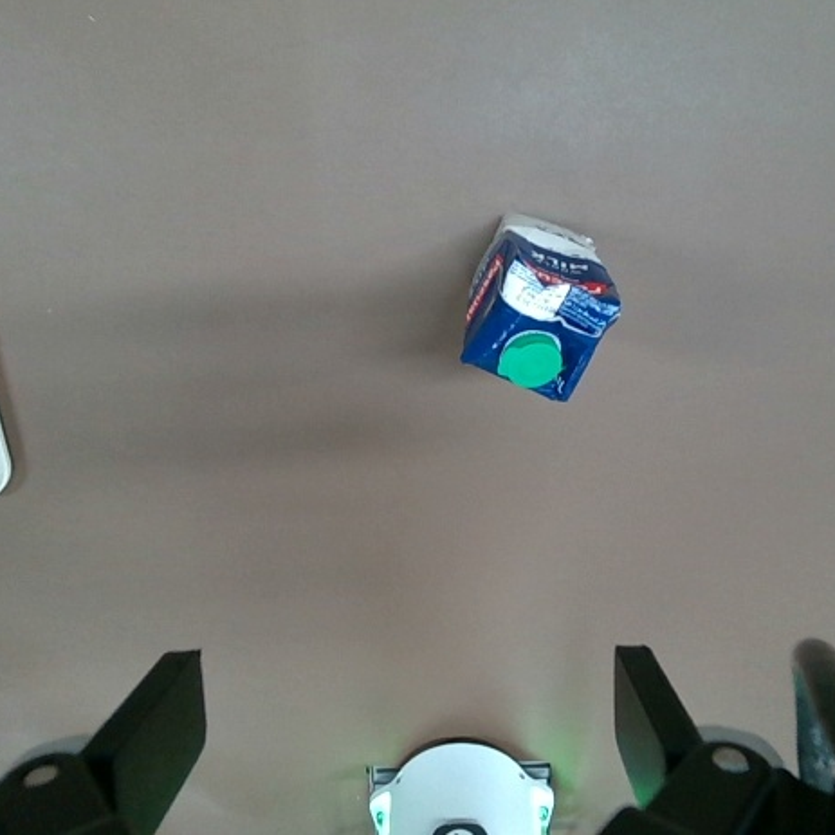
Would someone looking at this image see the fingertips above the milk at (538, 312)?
no

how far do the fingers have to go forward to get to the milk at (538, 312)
8.2 inches

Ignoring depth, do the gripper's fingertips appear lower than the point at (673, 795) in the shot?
no

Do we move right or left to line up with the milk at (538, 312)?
right

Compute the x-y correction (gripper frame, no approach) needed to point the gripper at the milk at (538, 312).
2.2 inches to the right, then 3.3 inches up

